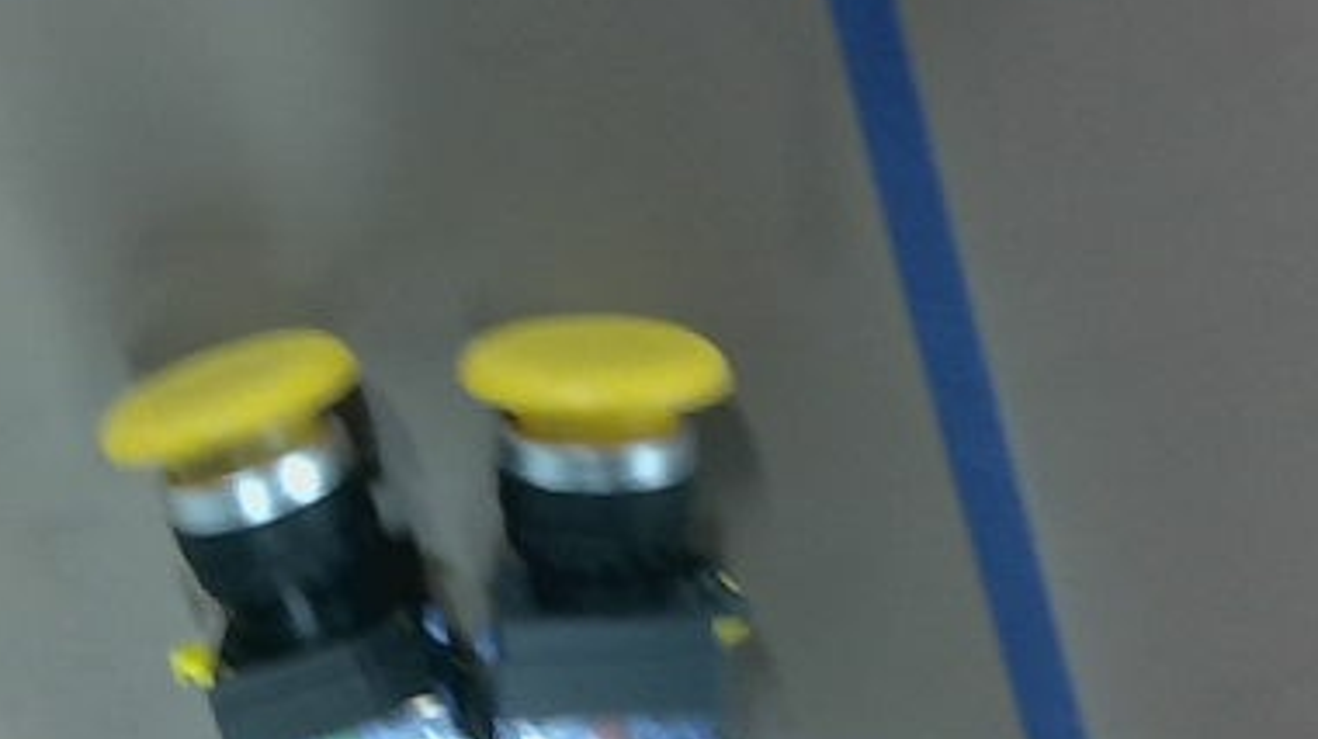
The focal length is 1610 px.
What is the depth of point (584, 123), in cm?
24.9
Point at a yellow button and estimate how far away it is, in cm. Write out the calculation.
Pixel: (594, 379)
Opposite edges: (463, 379), (730, 379)
Size in the image = 730 − 463 = 267 px
Actual size ≈ 3.8 cm
Distance = focal length × actual size / size in the image = 1610 × 3.8 / 267 = 22.9 cm
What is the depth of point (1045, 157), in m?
0.250
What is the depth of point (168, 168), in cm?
25.0
